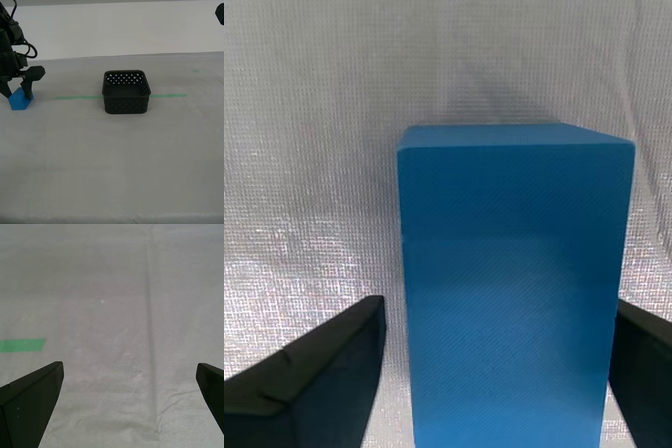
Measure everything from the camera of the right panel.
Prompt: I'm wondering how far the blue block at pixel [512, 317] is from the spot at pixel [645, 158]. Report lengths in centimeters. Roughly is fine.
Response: 6 centimeters

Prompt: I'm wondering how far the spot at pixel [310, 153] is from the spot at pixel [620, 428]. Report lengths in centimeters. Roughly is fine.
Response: 13 centimeters

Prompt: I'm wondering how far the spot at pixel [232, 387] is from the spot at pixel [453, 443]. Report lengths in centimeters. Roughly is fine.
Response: 5 centimeters

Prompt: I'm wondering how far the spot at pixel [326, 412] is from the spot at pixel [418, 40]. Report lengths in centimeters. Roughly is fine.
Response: 8 centimeters

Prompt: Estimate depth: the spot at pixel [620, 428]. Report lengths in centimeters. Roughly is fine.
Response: 14 centimeters

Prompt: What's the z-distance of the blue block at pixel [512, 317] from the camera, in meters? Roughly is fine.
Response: 0.08 meters

